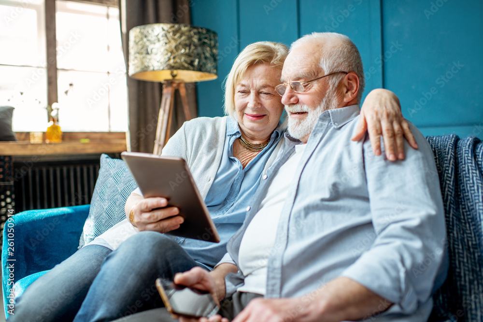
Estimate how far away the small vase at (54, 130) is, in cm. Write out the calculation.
Opposite edges: (52, 118), (52, 142)
Physical span ≈ 19.2 cm
Span in the image = 142 - 118 = 24 px
Focal length ≈ 370 px
Distance from the camera = focal length * physical span / span in the image = 370 * 19.2 / 24 = 296.0 cm
